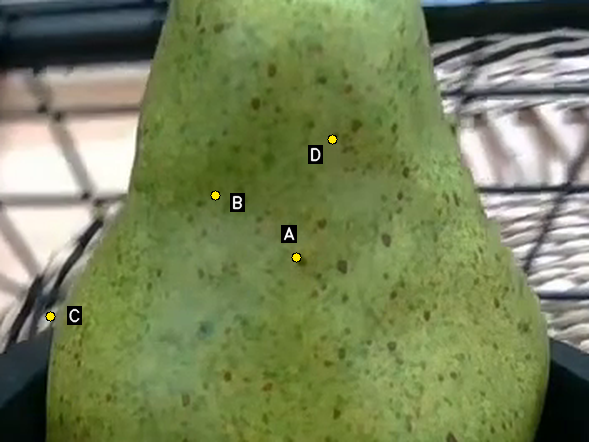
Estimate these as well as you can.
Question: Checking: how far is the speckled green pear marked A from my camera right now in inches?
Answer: 2.6

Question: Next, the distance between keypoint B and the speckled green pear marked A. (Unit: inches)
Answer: 0.5

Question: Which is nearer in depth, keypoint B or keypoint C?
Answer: keypoint B

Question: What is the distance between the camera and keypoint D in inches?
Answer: 2.6

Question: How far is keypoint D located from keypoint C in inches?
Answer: 5.5

